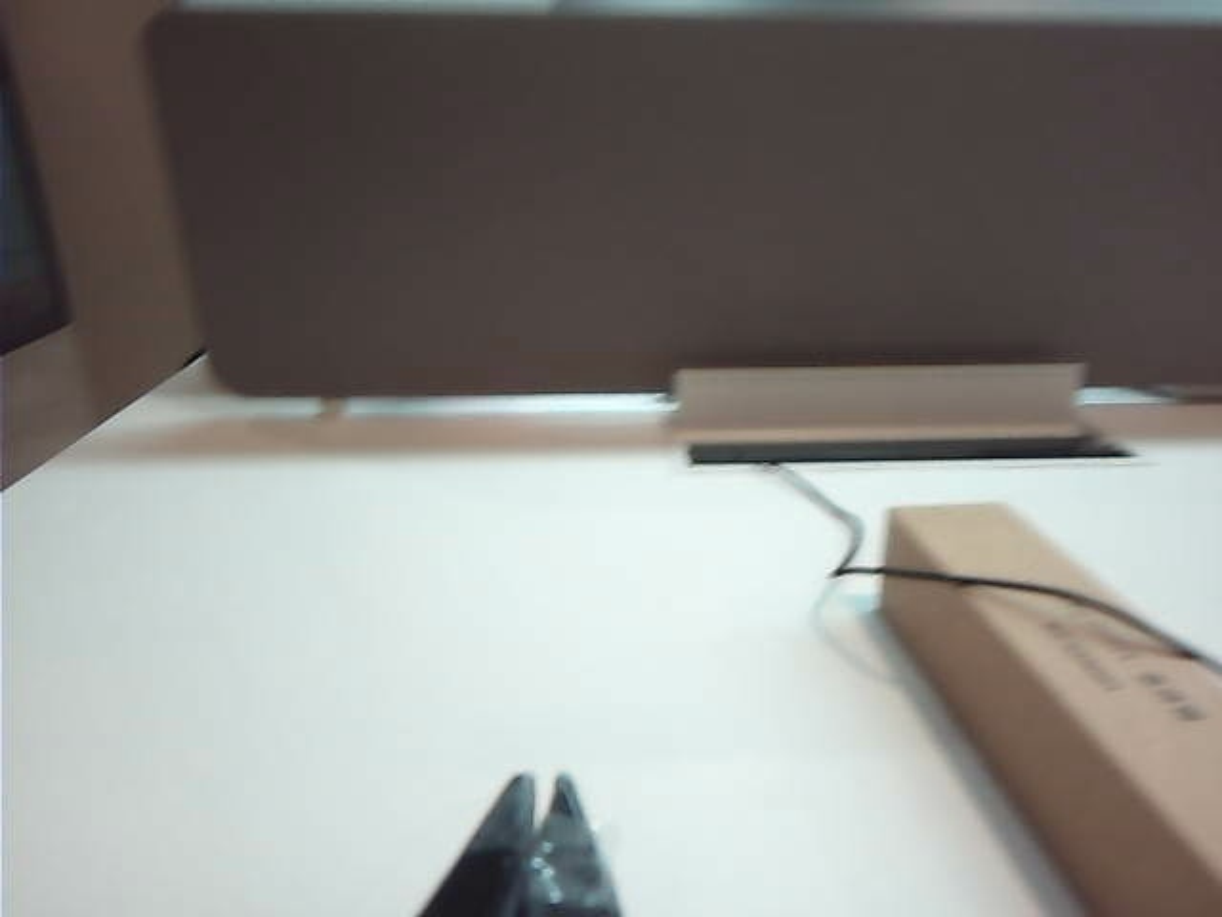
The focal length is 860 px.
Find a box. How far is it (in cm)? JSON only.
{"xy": [1068, 707], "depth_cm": 31.4}
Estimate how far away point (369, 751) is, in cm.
38.7
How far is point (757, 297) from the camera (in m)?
0.785
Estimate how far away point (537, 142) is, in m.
0.720
